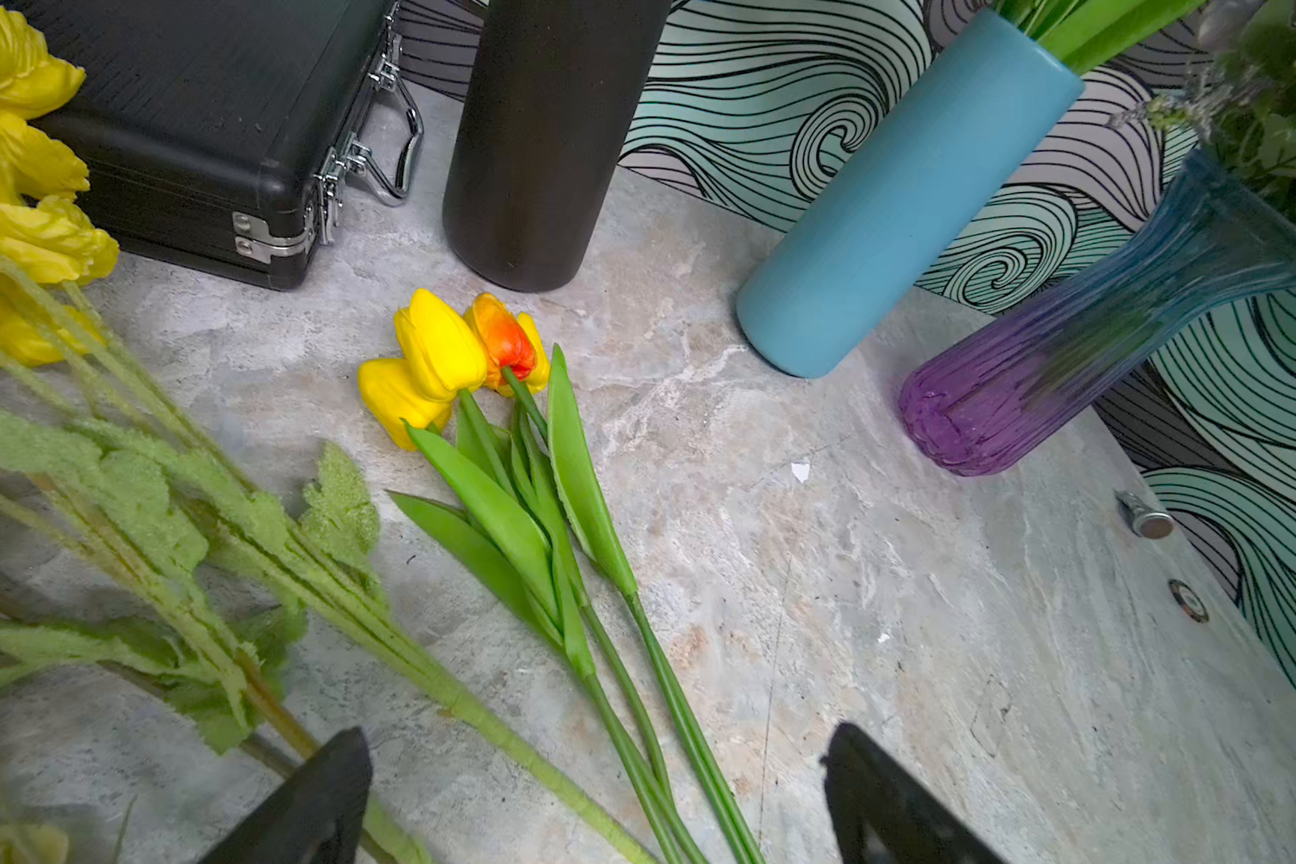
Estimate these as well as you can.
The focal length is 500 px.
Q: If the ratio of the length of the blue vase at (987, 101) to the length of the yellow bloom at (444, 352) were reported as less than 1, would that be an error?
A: Yes.
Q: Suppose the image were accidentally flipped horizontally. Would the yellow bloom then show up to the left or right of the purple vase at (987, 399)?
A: Right.
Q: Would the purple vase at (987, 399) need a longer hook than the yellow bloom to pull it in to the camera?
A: Yes.
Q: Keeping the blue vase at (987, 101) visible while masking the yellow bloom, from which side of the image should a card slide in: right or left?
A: Left.
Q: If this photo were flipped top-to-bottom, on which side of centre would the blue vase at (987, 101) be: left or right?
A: Right.
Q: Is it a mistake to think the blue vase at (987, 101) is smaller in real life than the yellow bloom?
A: Yes.
